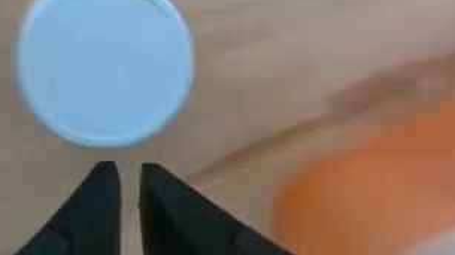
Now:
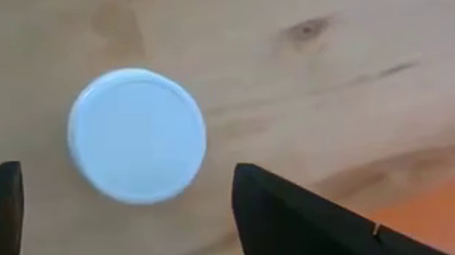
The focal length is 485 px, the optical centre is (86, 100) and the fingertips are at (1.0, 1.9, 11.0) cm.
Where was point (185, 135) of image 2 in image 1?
[163, 53]
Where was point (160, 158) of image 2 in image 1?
[132, 89]
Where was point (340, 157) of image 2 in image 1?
[364, 62]
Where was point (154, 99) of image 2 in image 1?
[121, 8]
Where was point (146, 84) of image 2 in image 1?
out of view
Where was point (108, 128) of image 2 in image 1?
[59, 53]
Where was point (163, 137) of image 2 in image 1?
[133, 60]
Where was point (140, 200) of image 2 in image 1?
[112, 142]
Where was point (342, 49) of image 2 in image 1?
out of view
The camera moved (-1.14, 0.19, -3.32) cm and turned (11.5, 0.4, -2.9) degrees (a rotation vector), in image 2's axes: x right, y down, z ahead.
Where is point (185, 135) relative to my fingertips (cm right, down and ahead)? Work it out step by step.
In image 1: (163, 53)
Lens distortion: small
Without the rotation = (163, 53) rotated by (-11.5, -0.4, 2.9) degrees = (159, 155)
Disparity in x = 159 - 185 = -26 px
Pixels from centre = 159 - 86 = 73 px
Depth = (focal length · move right - pixels from centre · move ahead) / disparity = (485 · (-1.14) - 73 · (-3.32)) / (-26) = (-552.9 - (-242.36)) / (-26) = -310.54 / (-26) = 11.9 cm
Right of the camera = (x - centre x) · depth / focal length = (185 - 86) · 11.9 / 485 = 2.4 cm
Down from the camera = (y - centre y) · depth / focal length = (135 - 100) · 11.9 / 485 = 0.9 cm
Offset = (right, down, depth) - fingertips = (2.4, 0.9, 11.9) - (1.0, 1.9, 11.0) = (1.4, -1.0, 0.9) cm
Between the fingers? maybe
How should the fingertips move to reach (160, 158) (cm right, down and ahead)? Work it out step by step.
In image 1: (132, 89)
Lens distortion: small
Without the rotation = (132, 89) rotated by (-11.5, -0.4, 2.9) degrees = (127, 190)
Disparity in x = 127 - 160 = -33 px
Pixels from centre = 127 - 86 = 41 px
Depth = (focal length · move right - pixels from centre · move ahead) / disparity = (485 · (-1.14) - 41 · (-3.32)) / (-33) = (-552.9 - (-136.12)) / (-33) = -416.78 / (-33) = 12.6 cm
Right of the camera = (x - centre x) · depth / focal length = (160 - 86) · 12.6 / 485 = 1.9 cm
Down from the camera = (y - centre y) · depth / focal length = (158 - 100) · 12.6 / 485 = 1.5 cm
Offset = (right, down, depth) - fingertips = (1.9, 1.5, 12.6) - (1.0, 1.9, 11.0) = (0.9, -0.4, 1.6) cm
Between the fingers? no
